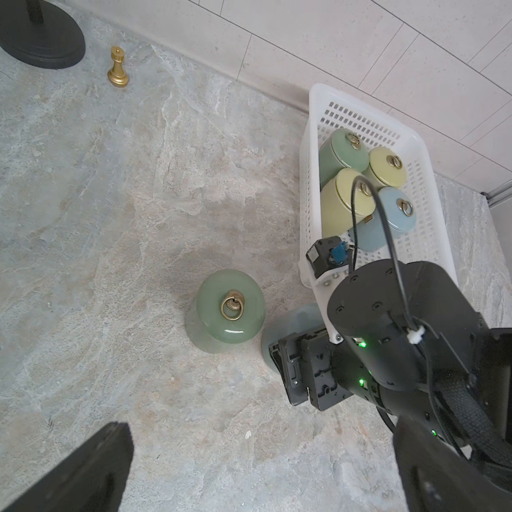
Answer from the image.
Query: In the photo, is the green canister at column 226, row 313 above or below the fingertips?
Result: above
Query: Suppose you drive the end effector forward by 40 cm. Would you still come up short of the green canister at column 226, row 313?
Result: no
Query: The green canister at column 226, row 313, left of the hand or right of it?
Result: left
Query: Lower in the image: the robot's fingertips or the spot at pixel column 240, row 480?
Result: the spot at pixel column 240, row 480
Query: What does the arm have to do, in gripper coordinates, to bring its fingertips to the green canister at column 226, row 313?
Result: 4.0 cm to the left, then 8.4 cm down, then 17.8 cm forward
